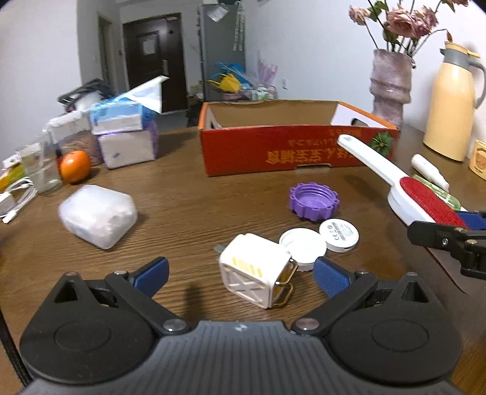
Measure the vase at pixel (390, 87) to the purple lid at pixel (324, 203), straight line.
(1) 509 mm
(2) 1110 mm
1

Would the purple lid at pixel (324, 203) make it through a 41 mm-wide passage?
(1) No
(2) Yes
1

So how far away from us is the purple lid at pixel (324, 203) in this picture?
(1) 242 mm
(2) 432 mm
1

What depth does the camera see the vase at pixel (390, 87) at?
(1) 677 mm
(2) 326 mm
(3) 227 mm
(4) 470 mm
4

